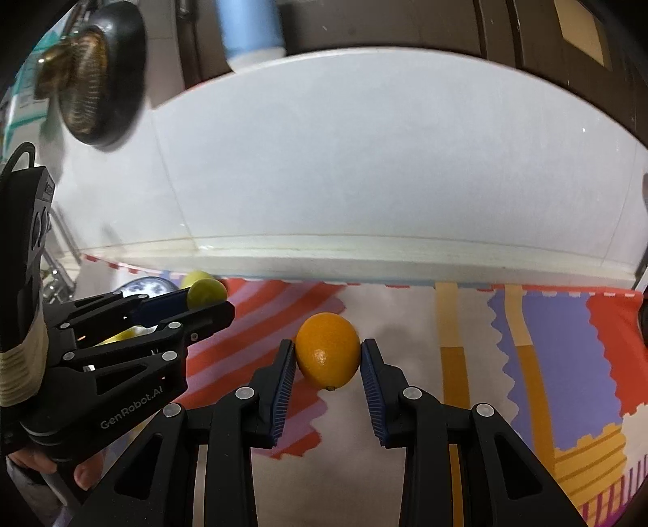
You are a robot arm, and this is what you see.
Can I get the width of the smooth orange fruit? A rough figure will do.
around 3 centimetres

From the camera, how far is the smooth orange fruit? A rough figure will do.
around 11 centimetres

